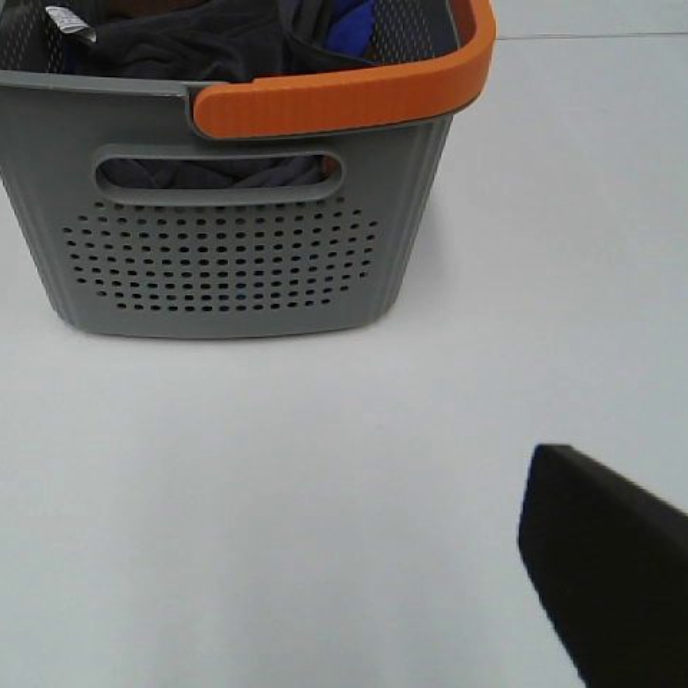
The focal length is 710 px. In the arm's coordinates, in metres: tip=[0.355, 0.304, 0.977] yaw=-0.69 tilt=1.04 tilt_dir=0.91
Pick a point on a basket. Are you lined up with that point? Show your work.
Basket: pixel (221, 274)
Going straight down, the gripper lands: below the picture
Gap right in the picture ≈ -0.016 m
Gap up in the picture ≈ 0.217 m
Picture right, in the arm's axes = (cos(yaw), sin(yaw)) = (cos(-0.69), sin(-0.69)) = (0.771, -0.637)
Picture up, in the arm's axes = (-sin(yaw), cos(yaw)) = (0.637, 0.771)
Move = gap right × picture right + gap up × picture up = -0.016 × (0.771, -0.637) + 0.217 × (0.637, 0.771) = (0.126, 0.177) m
Goal = tip + move = (0.355, 0.304) + (0.126, 0.177) = (0.481, 0.481) m
Length of the move = √(0.126² + 0.177²) = 0.217 m
Lined up (within 0.02 m)? 0.217 ≥ 0.02, so no
